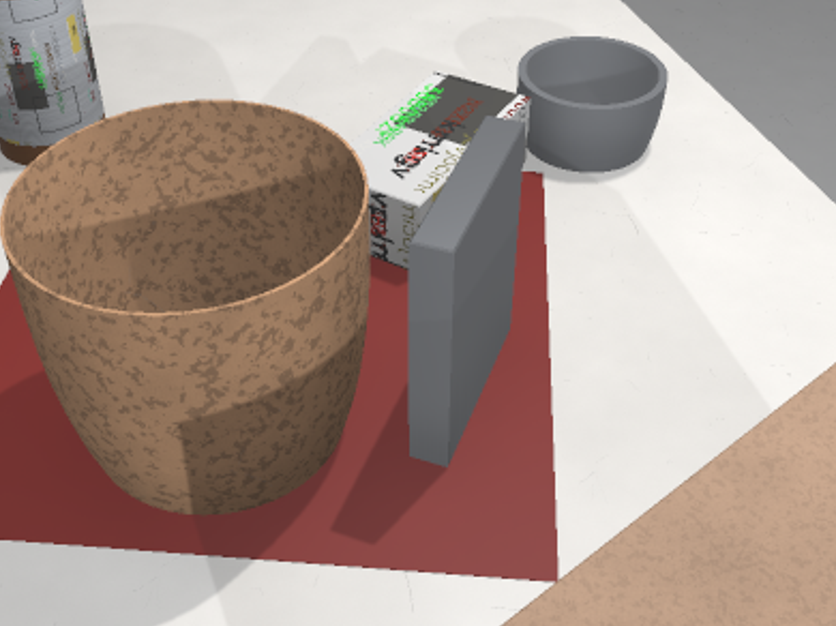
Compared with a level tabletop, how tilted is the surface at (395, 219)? Around 90°
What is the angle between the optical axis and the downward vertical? Around 48°
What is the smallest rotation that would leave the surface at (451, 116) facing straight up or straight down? Around 0°
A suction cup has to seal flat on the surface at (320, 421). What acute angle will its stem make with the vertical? Around 81°
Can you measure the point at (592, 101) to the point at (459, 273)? Around 32.2 cm
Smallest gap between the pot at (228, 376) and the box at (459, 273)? Around 1.9 cm
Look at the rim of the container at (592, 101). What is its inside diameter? Around 7.7 cm
